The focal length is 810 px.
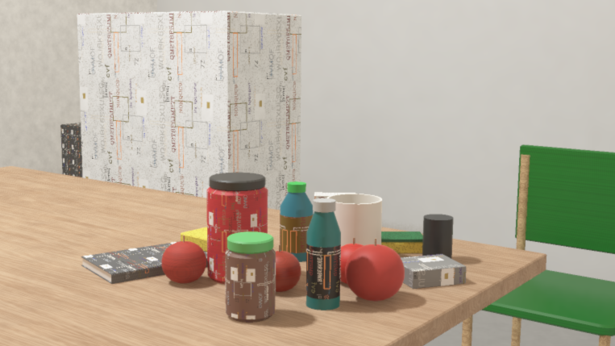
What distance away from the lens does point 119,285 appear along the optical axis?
1162 millimetres

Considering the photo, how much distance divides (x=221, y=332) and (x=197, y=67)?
178.0cm

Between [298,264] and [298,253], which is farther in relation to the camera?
[298,253]

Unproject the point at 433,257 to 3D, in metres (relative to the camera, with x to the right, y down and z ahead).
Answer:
(0.191, 0.129, 1.228)

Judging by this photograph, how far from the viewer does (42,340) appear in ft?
3.111

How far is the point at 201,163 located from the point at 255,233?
168.8cm

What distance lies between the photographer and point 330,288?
1.061m

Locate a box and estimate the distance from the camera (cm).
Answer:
[433, 271], 116.6 cm

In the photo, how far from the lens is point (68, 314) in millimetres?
1041

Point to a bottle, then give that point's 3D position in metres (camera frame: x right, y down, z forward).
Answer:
[323,257], at (0.021, 0.110, 1.053)

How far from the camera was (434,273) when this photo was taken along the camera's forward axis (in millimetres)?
1167

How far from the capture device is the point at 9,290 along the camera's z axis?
1.135 m

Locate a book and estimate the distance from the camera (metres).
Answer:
[128, 264], 1.221 metres

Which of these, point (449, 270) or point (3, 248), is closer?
point (449, 270)

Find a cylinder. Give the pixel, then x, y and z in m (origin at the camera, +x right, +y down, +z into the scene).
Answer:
(438, 235), at (0.207, 0.099, 1.283)

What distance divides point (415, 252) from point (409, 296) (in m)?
0.232

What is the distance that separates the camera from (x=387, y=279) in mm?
1070

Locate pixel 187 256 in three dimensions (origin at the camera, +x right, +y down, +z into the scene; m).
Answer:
(-0.171, 0.118, 1.150)

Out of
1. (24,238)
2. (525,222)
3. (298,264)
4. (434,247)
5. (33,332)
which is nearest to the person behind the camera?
(33,332)

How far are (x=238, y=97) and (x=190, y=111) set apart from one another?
18.2 cm

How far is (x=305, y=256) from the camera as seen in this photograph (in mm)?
1298
